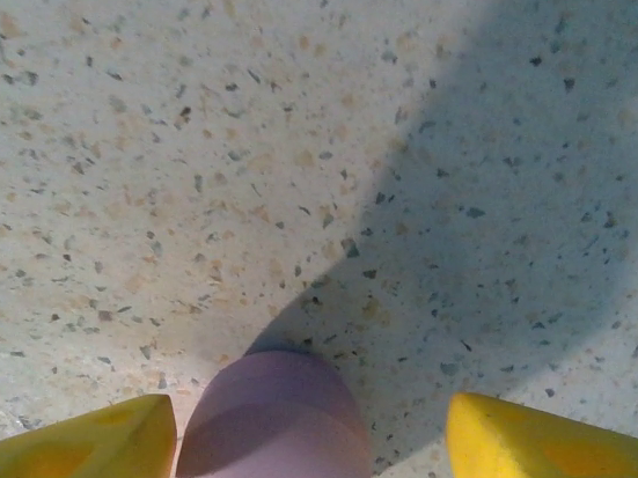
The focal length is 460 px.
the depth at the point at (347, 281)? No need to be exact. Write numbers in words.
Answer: four inches
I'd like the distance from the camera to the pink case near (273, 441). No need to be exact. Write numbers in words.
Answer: three inches
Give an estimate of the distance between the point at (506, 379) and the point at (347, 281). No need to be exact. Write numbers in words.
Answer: two inches
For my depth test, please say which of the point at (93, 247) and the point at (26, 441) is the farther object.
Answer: the point at (93, 247)
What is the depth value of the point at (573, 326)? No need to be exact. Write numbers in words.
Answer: four inches
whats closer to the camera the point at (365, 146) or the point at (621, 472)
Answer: the point at (621, 472)
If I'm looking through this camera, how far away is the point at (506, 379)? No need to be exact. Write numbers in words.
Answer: four inches
